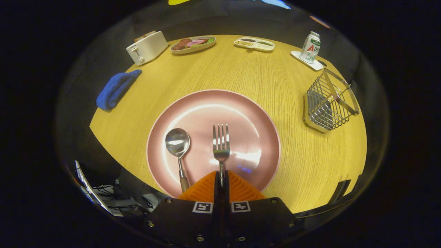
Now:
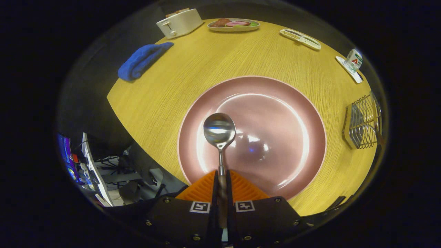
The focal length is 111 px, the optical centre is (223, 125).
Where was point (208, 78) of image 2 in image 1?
[167, 100]
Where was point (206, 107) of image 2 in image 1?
[165, 125]
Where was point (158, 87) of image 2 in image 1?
[131, 113]
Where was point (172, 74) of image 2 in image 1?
[141, 101]
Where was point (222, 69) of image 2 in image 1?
[179, 90]
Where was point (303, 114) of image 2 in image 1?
[252, 113]
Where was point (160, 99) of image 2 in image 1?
[133, 123]
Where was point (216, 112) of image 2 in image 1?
[174, 127]
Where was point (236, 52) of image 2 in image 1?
[190, 73]
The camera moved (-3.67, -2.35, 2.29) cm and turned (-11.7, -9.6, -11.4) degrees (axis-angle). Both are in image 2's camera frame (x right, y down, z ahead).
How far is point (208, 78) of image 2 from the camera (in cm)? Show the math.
Same point in image 1: (167, 100)
Lens distortion: too large to triangulate
Depth by eye ≈ 18.3 cm
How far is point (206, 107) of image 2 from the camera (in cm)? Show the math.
Same point in image 1: (165, 125)
Lens distortion: too large to triangulate
Depth by eye ≈ 15.4 cm
